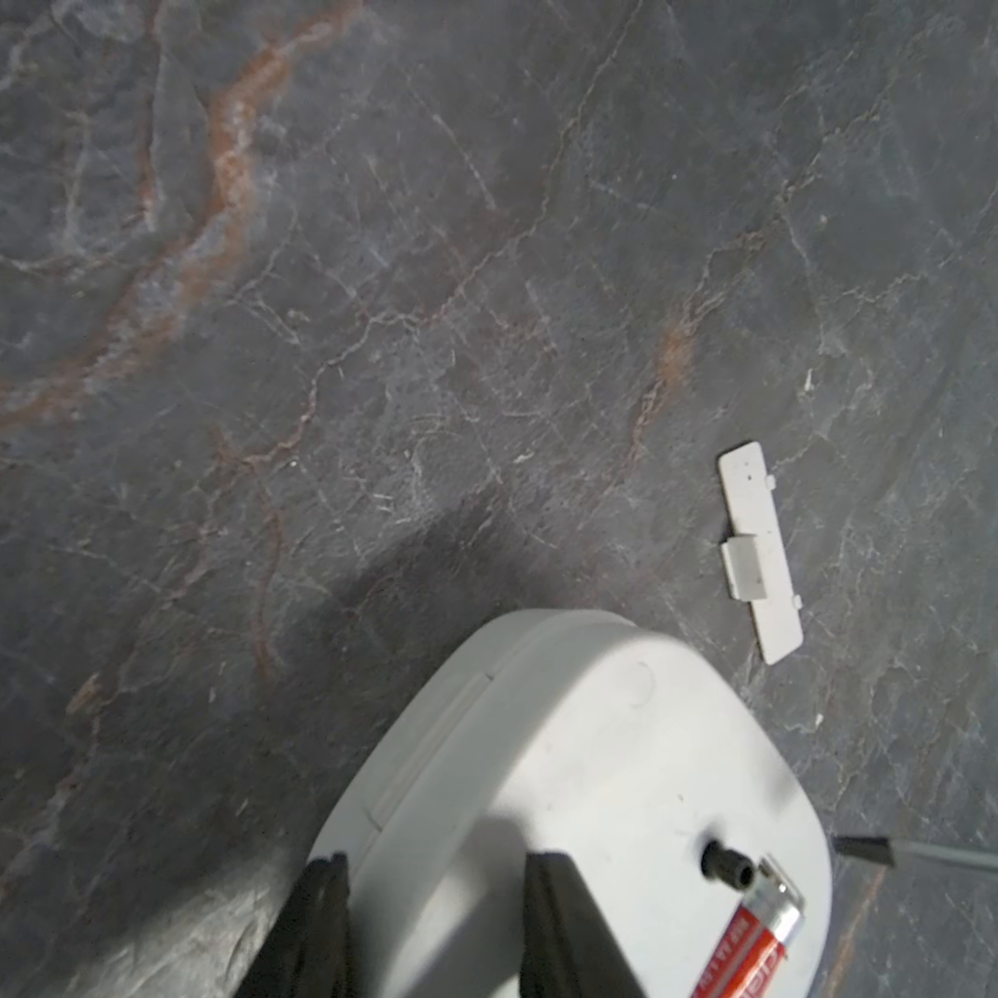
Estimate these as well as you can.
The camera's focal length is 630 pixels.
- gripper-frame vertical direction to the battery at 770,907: Down
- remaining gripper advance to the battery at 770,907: 1.8 centimetres
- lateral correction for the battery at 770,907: Right
